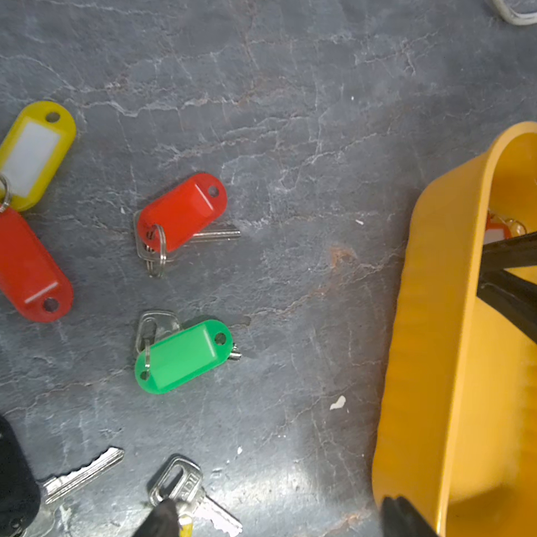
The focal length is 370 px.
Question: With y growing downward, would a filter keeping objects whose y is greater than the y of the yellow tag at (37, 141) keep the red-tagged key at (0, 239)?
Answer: Yes

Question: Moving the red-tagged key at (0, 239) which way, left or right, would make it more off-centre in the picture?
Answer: Left

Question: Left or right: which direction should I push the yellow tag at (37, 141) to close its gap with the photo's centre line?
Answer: Right

